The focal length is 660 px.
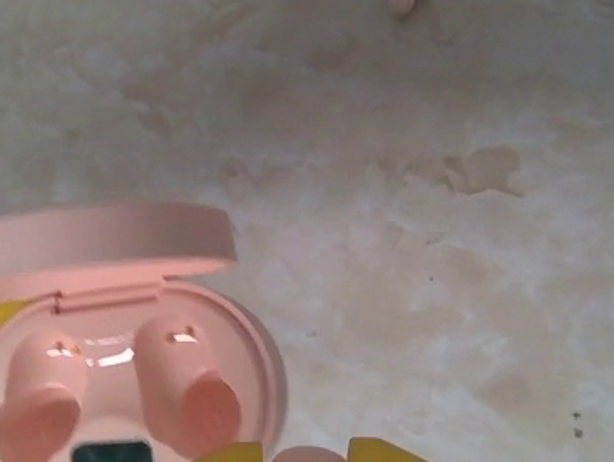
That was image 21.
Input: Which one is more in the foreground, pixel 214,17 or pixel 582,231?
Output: pixel 582,231
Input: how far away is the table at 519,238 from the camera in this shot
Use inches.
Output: about 13.4 inches
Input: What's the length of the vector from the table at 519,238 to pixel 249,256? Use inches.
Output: about 5.9 inches
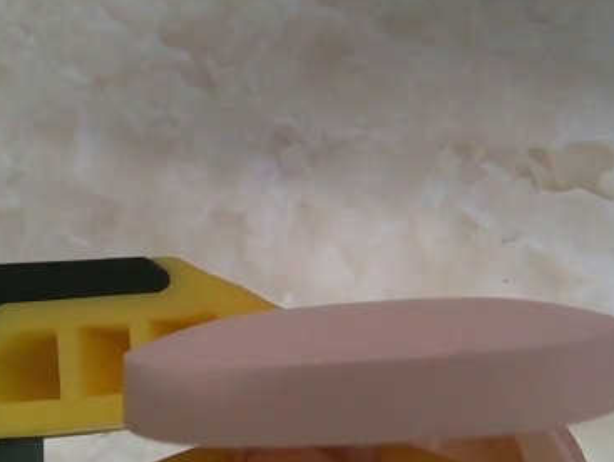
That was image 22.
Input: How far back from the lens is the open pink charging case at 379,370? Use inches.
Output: about 2.4 inches
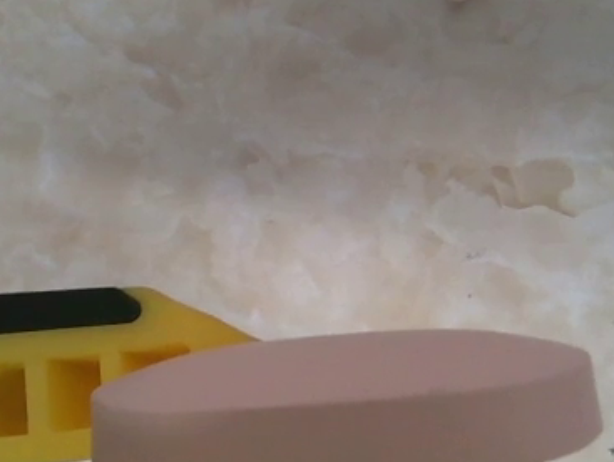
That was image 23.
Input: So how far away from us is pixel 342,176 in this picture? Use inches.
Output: about 13.7 inches
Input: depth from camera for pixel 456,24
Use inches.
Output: about 13.5 inches
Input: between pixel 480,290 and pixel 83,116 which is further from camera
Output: pixel 83,116
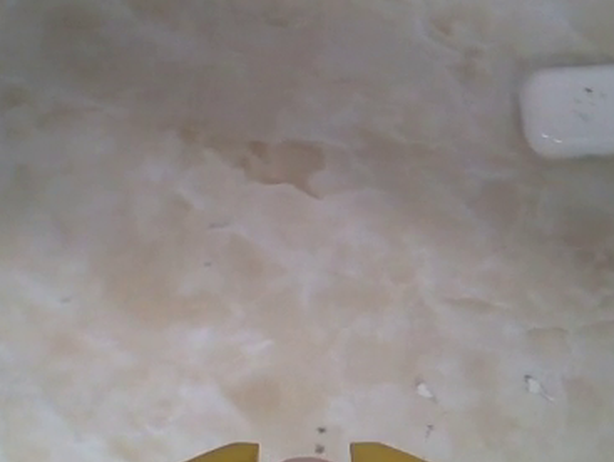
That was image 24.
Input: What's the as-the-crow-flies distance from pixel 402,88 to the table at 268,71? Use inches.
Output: about 2.7 inches
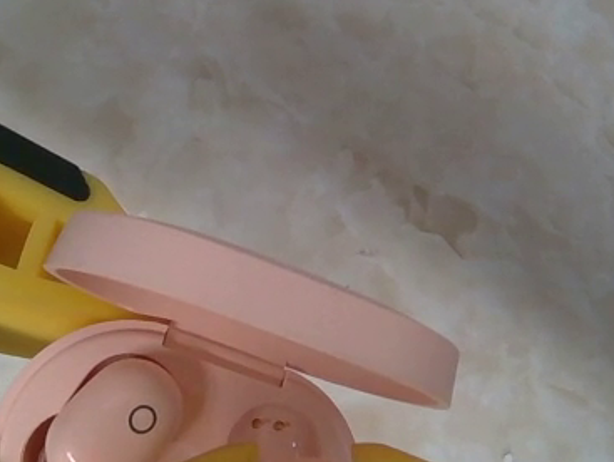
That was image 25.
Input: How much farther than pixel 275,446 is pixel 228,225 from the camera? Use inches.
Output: about 9.2 inches
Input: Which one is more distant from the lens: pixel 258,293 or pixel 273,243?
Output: pixel 273,243
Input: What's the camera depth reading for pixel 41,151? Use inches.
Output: about 4.2 inches
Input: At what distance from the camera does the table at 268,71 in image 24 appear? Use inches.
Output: about 13.4 inches
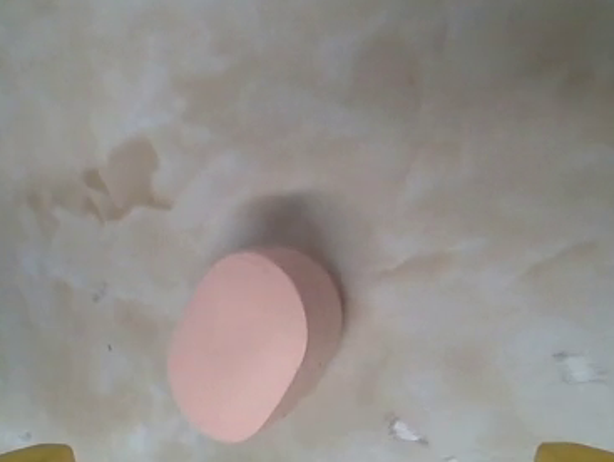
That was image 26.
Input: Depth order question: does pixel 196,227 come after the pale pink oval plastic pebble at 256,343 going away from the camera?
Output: yes
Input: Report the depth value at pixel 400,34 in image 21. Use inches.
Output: about 14.9 inches
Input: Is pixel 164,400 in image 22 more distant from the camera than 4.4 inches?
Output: no
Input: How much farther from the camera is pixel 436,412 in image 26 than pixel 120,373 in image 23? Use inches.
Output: 3.1 inches
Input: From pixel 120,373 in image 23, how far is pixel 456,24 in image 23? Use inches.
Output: about 11.7 inches
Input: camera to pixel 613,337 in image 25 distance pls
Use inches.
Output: about 13.7 inches
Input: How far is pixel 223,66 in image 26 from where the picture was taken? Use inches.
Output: about 8.1 inches
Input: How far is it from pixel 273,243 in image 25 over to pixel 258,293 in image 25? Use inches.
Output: about 10.3 inches
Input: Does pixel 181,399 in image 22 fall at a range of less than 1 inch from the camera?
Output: no
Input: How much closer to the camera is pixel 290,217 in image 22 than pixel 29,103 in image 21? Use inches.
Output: 4.2 inches
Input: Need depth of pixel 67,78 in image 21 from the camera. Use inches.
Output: about 17.8 inches
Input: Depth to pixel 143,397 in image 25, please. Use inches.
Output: about 3.7 inches
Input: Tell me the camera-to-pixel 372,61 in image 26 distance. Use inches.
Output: about 7.1 inches
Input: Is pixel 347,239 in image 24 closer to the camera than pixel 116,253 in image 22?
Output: yes
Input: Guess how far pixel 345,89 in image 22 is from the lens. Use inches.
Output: about 13.9 inches
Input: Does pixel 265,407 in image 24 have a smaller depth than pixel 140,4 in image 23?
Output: yes
